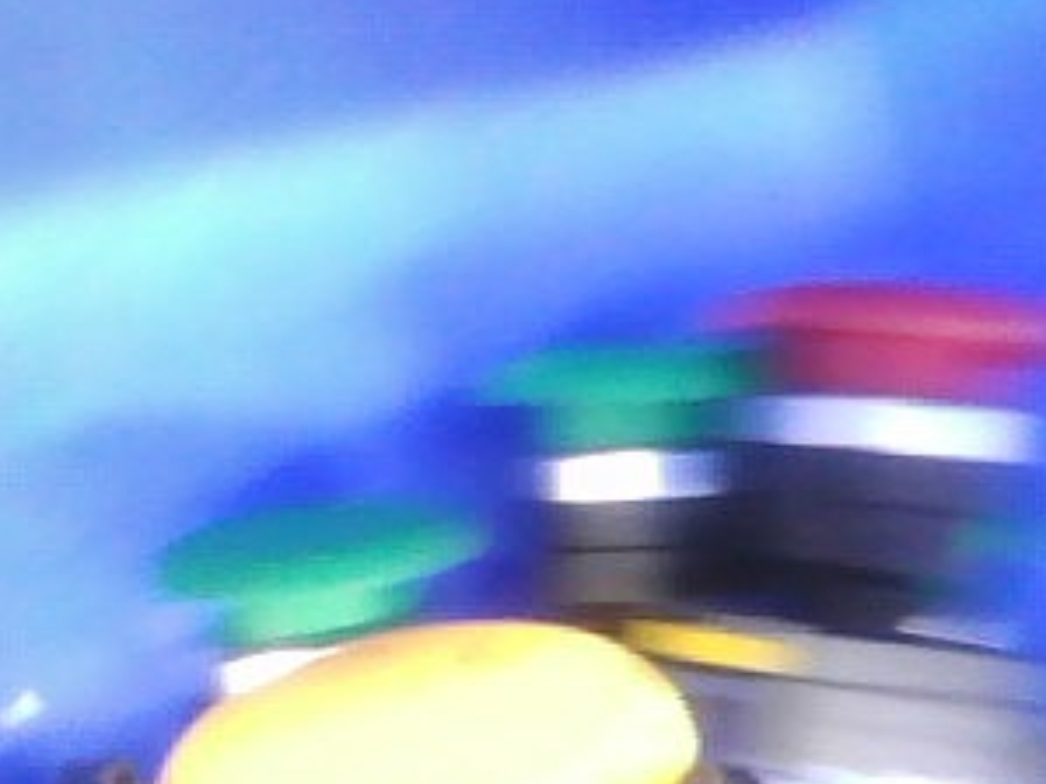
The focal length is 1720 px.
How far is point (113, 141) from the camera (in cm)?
22.3
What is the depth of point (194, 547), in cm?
21.4
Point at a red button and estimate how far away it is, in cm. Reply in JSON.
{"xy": [848, 337], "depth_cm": 20.5}
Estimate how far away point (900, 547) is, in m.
0.209
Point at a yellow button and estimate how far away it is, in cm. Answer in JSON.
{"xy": [435, 775], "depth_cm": 11.2}
